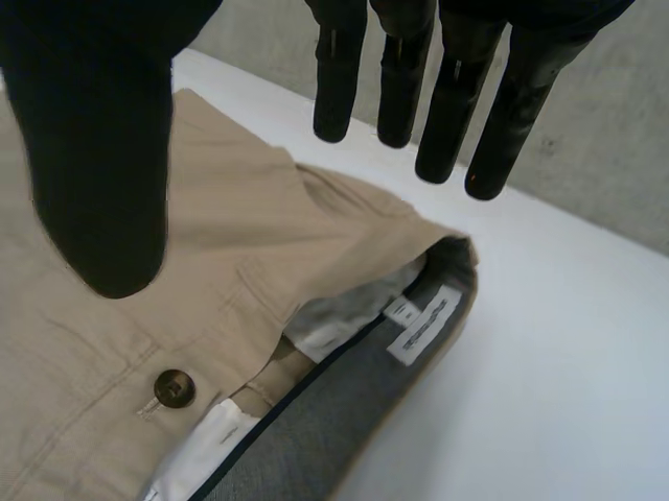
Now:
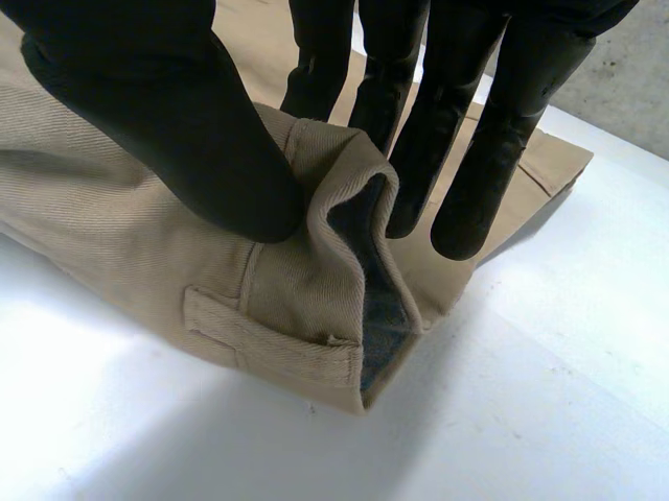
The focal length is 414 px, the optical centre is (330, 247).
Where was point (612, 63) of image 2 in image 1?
[550, 142]
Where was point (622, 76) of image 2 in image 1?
[561, 155]
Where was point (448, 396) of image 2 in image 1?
out of view
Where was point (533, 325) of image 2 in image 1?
out of view
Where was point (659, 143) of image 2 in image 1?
[604, 217]
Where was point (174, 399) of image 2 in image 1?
out of view
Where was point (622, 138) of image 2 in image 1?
[570, 212]
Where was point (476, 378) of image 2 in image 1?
out of view
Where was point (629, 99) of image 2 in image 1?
[571, 176]
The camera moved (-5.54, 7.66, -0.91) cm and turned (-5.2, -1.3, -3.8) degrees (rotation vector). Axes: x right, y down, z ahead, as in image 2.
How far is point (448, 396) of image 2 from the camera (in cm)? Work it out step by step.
In image 1: out of view, so can't triangulate
Estimated depth ≈ 14.9 cm
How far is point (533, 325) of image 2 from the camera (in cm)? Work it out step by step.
In image 1: out of view, so can't triangulate
Estimated depth ≈ 18.9 cm
